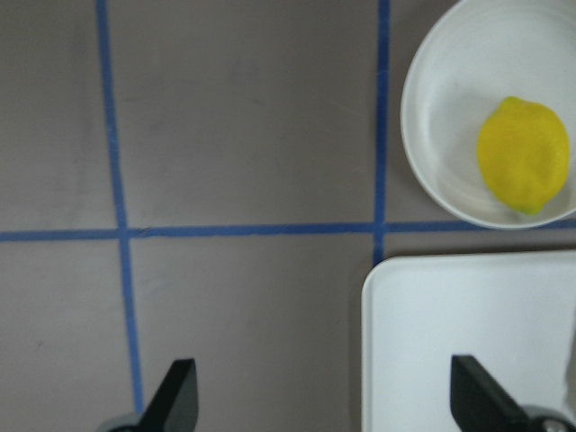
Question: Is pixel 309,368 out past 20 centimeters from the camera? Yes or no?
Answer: Yes.

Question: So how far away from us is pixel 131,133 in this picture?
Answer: In camera coordinates, pixel 131,133 has a depth of 36.9 centimeters.

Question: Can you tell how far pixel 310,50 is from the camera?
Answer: Looking through the camera, pixel 310,50 is about 35.3 centimeters away.

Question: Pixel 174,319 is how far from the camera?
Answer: In camera coordinates, pixel 174,319 has a depth of 40.5 centimeters.

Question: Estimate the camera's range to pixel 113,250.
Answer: Seen from the camera, pixel 113,250 lies at a depth of 39.2 centimeters.

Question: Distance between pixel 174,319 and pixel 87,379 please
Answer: The 3D distance between pixel 174,319 and pixel 87,379 comes to 11.3 centimeters.

